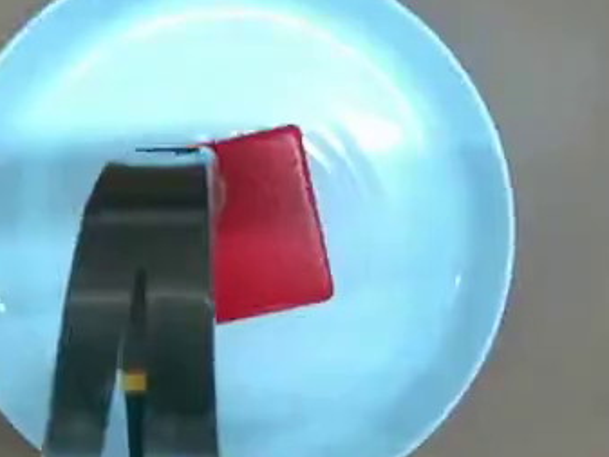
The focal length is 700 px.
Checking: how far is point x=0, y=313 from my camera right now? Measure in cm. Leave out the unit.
22.7

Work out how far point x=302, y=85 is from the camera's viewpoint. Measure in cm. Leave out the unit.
23.8

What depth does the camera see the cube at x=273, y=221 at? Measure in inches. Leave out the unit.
7.6

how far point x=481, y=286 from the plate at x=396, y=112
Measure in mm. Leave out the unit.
65

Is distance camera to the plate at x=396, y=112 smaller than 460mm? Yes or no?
Yes.

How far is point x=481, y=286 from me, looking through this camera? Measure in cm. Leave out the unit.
24.5

